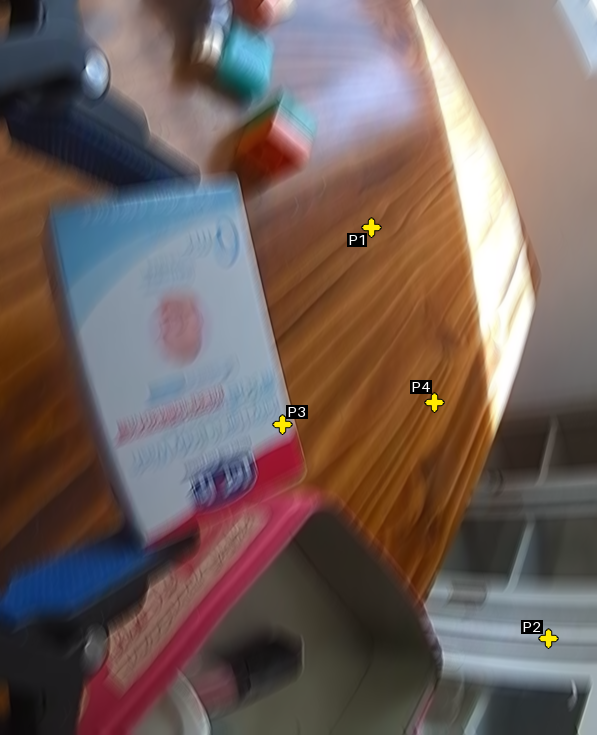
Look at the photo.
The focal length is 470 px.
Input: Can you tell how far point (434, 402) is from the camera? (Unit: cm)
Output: about 38.5 centimeters
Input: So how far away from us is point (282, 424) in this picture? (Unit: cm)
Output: about 11.4 centimeters
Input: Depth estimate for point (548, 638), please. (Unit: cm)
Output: about 76.1 centimeters
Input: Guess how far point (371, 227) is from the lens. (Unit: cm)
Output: about 35.1 centimeters
